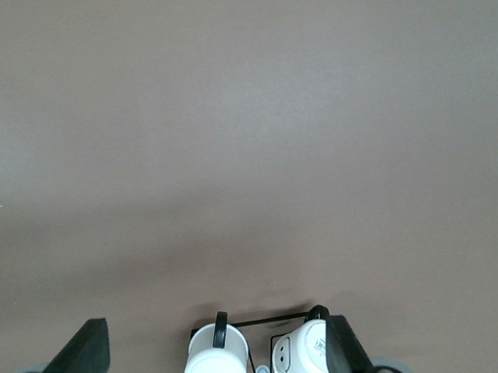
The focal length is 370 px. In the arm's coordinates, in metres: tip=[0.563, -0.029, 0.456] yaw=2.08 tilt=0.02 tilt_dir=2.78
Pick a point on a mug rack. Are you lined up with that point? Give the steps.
Mug rack: at (259, 370)
Going straight down, the gripper lands at: (230, 195)
Offset right in the image: about 0.040 m
Offset up in the image: about -0.234 m
Image right, in the arm's axes = (cos(yaw), sin(yaw)) = (cos(2.08), sin(2.08)) = (-0.487, 0.873)
Image up, in the arm's axes = (-sin(yaw), cos(yaw)) = (-0.873, -0.487)
Move = offset right * image right + offset up * image up = 0.040 * (-0.487, 0.873) + (-0.234) * (-0.873, -0.487) = (0.185, 0.149) m
New position = tip + move = (0.563, -0.029) + (0.185, 0.149) = (0.748, 0.120) m
Distance to move = sqrt(0.185^2 + 0.149^2) = 0.238 m
Lined up (within 0.02 m)? 0.238 >= 0.02, so no
